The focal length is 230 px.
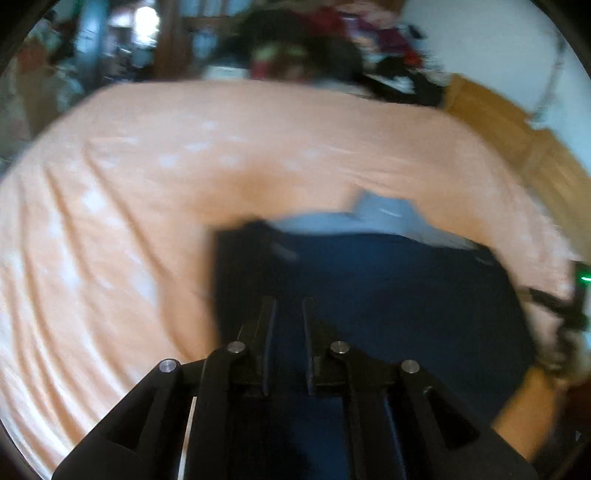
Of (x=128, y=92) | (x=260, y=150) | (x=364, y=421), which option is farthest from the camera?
(x=128, y=92)

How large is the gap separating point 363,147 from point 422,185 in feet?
0.563

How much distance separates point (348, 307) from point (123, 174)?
1.149ft

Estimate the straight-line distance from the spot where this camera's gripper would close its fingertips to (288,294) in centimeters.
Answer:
7.3

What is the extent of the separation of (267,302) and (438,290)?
238 mm

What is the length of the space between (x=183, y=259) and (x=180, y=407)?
171mm

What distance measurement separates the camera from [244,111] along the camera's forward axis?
0.504 m

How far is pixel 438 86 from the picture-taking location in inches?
37.55

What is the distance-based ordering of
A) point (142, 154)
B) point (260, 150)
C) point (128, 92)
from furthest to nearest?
point (128, 92)
point (260, 150)
point (142, 154)

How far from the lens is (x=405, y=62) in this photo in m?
0.973

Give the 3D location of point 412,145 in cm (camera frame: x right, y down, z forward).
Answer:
(40.4, -33.7, 65.6)

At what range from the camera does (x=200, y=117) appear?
0.427 meters

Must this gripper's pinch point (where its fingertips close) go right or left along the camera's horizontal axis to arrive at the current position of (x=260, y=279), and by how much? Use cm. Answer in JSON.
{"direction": "left", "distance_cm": 3.2}

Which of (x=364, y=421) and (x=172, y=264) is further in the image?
(x=172, y=264)

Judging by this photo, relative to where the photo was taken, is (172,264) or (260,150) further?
(260,150)

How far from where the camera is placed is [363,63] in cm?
98.1

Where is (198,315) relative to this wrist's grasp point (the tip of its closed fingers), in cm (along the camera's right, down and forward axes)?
(-8.1, 2.5, 4.3)

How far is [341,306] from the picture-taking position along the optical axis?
207 mm

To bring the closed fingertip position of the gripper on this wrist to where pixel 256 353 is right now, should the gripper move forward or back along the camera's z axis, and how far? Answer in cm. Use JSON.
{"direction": "back", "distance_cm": 5.3}

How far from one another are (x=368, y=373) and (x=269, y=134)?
463mm

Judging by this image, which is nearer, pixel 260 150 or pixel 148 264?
pixel 148 264

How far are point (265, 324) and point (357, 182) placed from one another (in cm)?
34.6

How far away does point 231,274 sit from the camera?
0.673ft

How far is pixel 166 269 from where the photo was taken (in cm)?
19.2

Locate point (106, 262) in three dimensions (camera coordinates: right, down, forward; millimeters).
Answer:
(-188, 19, 169)

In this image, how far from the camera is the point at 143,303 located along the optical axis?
16.2cm

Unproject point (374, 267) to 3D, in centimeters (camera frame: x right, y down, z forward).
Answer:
(9.2, 2.8, 25.0)
